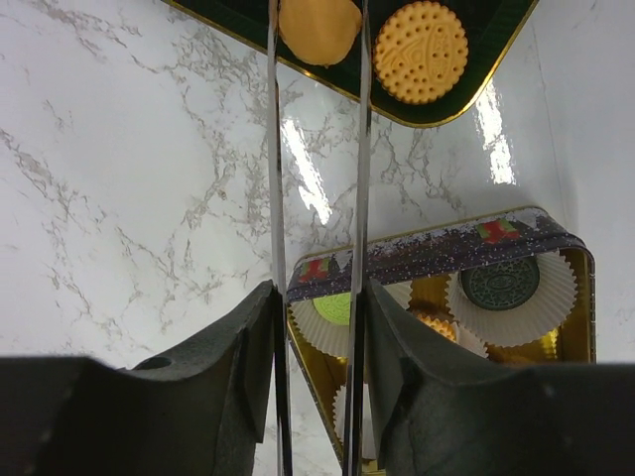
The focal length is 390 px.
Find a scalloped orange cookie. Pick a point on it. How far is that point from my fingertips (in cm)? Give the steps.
Where the fingertips would meet: at (318, 288), depth ≈ 14.9 cm
Scalloped orange cookie: at (420, 61), depth ≈ 19.9 cm
Ahead = object depth − fingertip depth = 19.9 − 14.9 = 5.0 cm
Right of the fingertips ≈ 5.2 cm
Down from the fingertips ≈ -11.0 cm
Total distance = √(ahead² + right² + down²) = √(5.0² + 5.2² + (-11.0)²) = 13.2 cm
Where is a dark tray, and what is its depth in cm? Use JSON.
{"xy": [492, 22], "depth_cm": 19.4}
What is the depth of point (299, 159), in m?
0.244
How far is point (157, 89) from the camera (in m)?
0.236
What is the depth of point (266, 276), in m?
0.283
